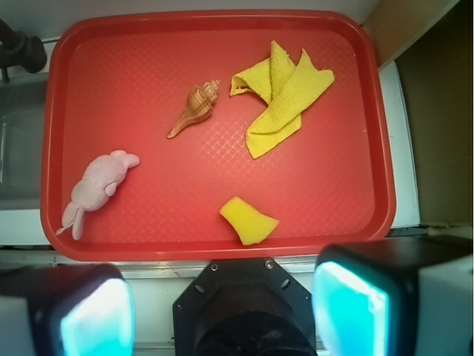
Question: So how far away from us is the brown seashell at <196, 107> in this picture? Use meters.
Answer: 0.291 meters

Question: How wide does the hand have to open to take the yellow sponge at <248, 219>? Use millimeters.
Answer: 35 millimeters

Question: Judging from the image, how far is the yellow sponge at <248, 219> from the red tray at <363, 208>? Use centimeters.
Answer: 15.9 centimeters

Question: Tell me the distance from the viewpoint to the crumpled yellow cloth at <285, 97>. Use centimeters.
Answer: 30.3 centimeters

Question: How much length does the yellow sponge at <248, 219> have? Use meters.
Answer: 0.060 meters

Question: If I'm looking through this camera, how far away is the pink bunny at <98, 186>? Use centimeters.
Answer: 26.0 centimeters

